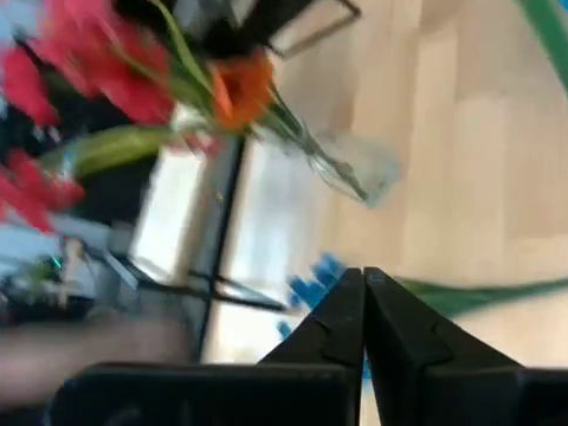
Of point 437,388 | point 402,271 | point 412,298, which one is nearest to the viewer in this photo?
point 437,388

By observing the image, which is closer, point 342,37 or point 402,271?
point 402,271

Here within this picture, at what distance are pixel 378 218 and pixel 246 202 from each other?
30.8 cm

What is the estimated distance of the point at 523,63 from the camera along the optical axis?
297 millimetres

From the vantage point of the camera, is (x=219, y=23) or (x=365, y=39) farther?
(x=365, y=39)

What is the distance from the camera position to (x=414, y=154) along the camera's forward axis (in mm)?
369

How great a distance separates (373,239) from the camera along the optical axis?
38.3cm

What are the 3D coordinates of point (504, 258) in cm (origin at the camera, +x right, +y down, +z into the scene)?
(16.2, 3.3, 26.7)

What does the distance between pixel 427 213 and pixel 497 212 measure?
0.064 m

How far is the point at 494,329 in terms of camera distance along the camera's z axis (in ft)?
0.850

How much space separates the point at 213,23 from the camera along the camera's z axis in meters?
0.163

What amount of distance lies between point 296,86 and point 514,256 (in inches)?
17.70

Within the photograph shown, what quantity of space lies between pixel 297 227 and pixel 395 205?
16.4 centimetres

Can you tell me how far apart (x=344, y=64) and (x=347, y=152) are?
0.219m

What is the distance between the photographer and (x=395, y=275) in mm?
348

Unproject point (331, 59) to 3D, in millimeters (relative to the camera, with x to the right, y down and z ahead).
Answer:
(70, -221, 551)

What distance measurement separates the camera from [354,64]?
50.1 cm

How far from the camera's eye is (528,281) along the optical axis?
249 mm

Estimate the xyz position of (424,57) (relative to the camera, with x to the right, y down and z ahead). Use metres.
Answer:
(0.149, -0.165, 0.395)

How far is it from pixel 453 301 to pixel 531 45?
0.216 metres

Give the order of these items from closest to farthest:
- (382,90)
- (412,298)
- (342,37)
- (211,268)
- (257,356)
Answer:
1. (412,298)
2. (382,90)
3. (257,356)
4. (342,37)
5. (211,268)

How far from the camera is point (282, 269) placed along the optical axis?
0.506m
